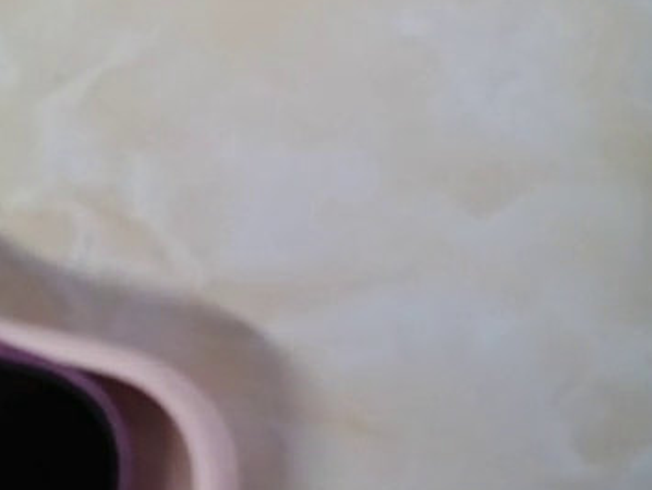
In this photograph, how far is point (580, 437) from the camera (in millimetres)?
100

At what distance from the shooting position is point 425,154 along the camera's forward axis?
4.23 inches

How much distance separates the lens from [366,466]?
0.331 feet

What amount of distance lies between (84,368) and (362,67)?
0.047 metres

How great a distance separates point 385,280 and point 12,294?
44mm

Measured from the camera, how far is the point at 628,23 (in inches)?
4.29

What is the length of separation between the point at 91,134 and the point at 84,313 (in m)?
0.022

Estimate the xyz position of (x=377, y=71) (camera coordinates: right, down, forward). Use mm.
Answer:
(6, -20, 110)

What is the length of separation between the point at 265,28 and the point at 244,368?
0.133 ft

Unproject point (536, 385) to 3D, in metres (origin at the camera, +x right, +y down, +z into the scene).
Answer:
(0.023, 0.015, 0.102)

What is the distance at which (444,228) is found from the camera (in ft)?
0.346

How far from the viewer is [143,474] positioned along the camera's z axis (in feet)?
0.332

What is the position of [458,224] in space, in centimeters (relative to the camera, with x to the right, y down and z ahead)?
(1.5, -0.2, 10.6)

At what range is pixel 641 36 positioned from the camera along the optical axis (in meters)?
0.108

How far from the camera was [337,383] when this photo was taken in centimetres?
10.3

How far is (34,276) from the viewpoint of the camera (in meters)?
0.107
